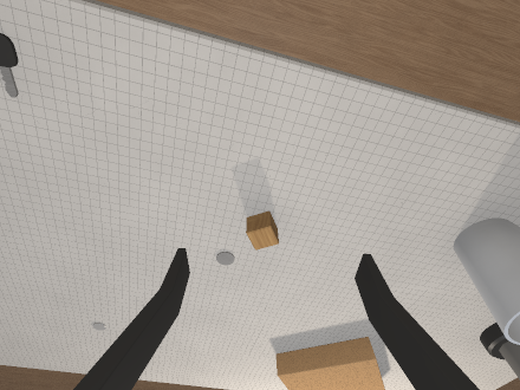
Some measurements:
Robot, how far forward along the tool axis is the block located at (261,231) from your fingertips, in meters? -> About 0.089 meters.
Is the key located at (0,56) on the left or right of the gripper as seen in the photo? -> Left.
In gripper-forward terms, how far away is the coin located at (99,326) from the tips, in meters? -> About 0.105 meters.
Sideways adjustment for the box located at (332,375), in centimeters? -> Right by 10.9 centimeters.
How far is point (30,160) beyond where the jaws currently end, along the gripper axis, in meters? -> About 0.110 meters.
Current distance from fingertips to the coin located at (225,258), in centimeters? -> About 17.1 centimeters.
